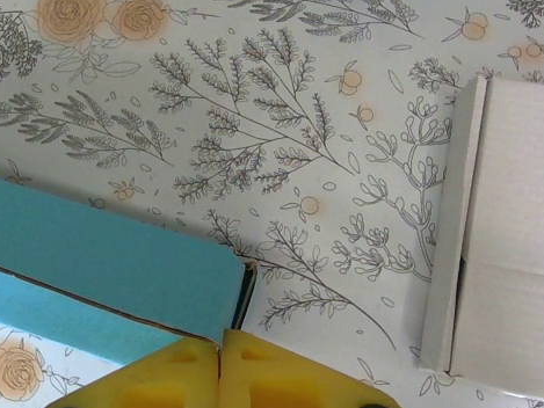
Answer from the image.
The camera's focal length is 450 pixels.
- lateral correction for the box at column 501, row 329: right
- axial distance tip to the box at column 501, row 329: 0.069 meters
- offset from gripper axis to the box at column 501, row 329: right 0.116 meters, then down 0.058 meters
